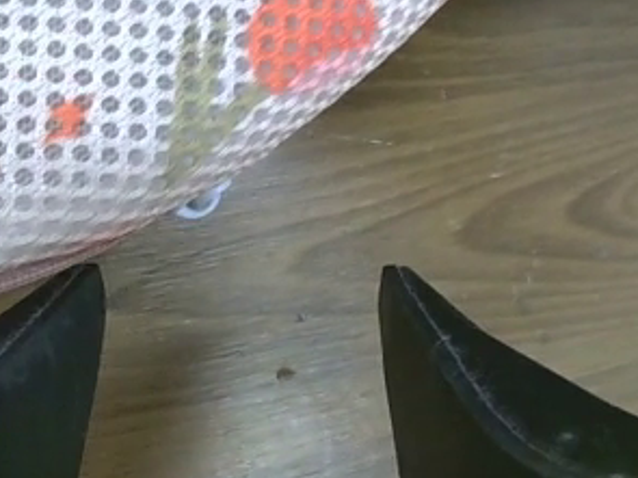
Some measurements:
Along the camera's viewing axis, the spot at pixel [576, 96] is 23.5 cm out.
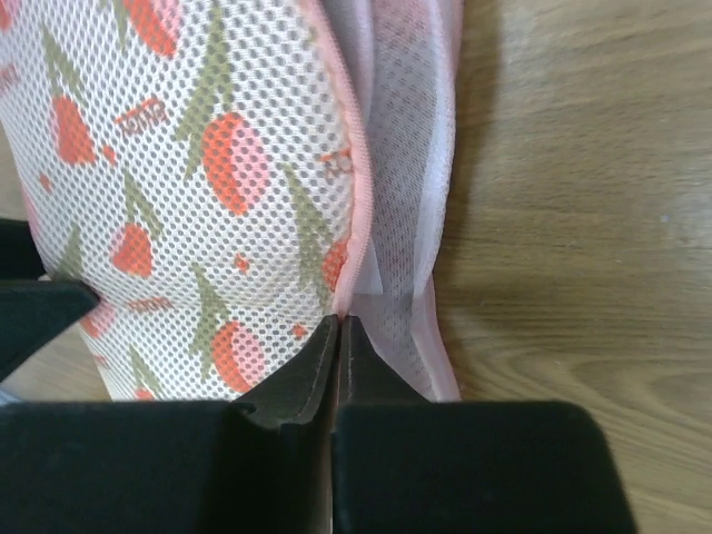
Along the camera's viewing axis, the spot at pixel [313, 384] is 8.8 cm out.
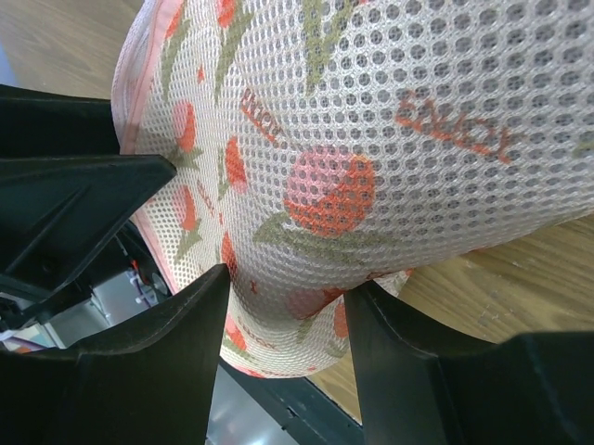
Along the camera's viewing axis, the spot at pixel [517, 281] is 14.0 cm out.
